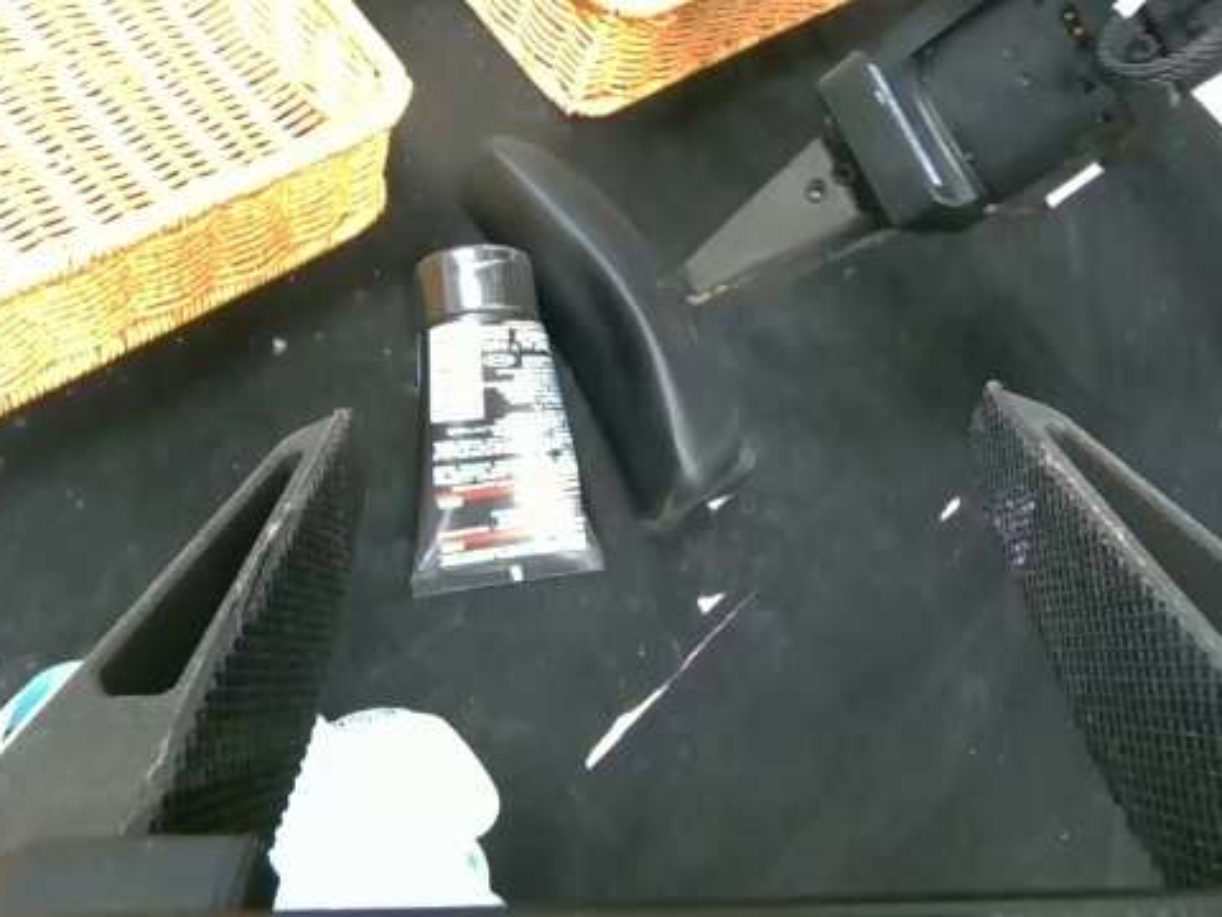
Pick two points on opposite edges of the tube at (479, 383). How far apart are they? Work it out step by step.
Actual size ~ 12.9 cm
Opposite edges: (460, 247), (508, 582)
Size in the image = sqrt((508 - 460)**2 + (582 - 247)**2) = 338 px
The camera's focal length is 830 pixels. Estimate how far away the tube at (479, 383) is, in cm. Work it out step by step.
Depth = focal length * actual size / size in the image = 830 * 12.9 / 338 = 31.7 cm
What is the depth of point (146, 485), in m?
0.288
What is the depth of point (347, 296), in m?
0.341
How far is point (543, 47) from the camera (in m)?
0.407
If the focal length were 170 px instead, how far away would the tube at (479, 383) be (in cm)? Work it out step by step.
Depth = focal length * actual size / size in the image = 170 * 12.9 / 338 = 6.5 cm
